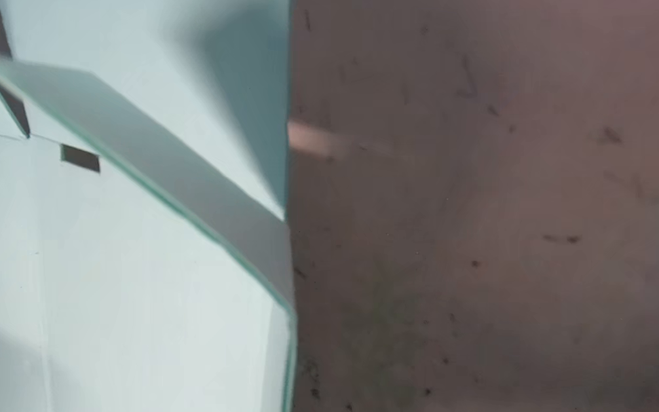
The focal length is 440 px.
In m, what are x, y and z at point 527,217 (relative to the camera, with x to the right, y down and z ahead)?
(0.040, 0.003, 0.101)

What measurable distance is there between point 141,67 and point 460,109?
0.08 meters

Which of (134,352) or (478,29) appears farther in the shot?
(134,352)

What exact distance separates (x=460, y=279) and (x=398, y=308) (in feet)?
0.05

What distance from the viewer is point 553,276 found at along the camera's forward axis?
0.10 metres

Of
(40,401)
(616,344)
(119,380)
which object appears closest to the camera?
(616,344)

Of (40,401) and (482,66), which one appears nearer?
(482,66)

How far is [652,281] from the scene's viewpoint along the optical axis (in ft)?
0.30

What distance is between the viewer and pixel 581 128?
9.8 cm

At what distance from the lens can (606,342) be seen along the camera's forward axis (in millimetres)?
94

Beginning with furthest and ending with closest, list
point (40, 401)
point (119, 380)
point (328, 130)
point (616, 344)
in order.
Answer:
point (40, 401) → point (119, 380) → point (328, 130) → point (616, 344)

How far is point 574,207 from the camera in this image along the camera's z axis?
97 millimetres

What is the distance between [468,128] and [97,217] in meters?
0.11

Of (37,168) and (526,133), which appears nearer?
(526,133)

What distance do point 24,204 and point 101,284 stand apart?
56mm

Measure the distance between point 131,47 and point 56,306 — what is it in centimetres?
10.0

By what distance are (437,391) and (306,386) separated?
0.114 feet

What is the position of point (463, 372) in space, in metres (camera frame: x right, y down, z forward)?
(0.030, 0.036, 0.104)

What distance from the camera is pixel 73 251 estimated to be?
14.9cm

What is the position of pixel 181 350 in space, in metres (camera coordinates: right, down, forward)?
(-0.045, 0.041, 0.125)

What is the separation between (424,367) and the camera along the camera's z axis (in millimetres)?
107

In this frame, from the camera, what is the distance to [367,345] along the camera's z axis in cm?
11.3

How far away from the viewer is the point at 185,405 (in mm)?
125
